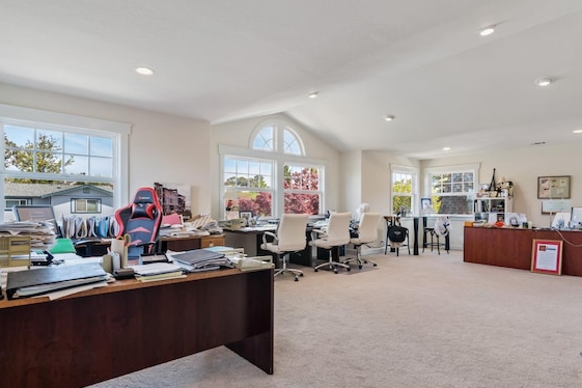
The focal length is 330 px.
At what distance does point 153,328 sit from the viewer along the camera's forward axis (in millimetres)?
1829

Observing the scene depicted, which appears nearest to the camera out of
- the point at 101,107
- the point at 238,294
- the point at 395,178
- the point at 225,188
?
the point at 238,294

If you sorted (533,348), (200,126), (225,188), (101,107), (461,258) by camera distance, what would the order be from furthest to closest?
(461,258) → (225,188) → (200,126) → (101,107) → (533,348)

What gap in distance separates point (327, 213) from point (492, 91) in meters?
3.75

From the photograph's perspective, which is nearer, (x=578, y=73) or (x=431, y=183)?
(x=578, y=73)

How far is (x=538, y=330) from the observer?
2927 millimetres

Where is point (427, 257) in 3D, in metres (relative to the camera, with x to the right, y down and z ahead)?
(2.83, 1.32, 6.92)

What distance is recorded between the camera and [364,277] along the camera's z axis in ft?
16.5

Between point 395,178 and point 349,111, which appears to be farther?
point 395,178

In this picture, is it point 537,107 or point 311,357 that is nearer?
point 311,357

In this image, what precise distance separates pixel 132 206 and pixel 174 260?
169cm

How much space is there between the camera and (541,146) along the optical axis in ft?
23.1

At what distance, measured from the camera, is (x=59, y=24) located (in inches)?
88.2

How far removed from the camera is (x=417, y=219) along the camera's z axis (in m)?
7.64

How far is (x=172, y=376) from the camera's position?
2.14 meters

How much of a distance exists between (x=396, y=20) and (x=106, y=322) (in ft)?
8.63

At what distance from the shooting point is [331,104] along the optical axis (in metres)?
5.91

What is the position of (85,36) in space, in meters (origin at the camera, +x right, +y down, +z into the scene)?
(-1.50, -1.15, 2.41)

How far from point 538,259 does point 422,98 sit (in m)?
3.23

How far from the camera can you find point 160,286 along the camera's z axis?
1873 mm

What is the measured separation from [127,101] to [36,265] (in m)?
2.65

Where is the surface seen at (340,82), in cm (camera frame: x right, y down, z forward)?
(57, -127, 381)

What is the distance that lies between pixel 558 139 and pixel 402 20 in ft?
19.4
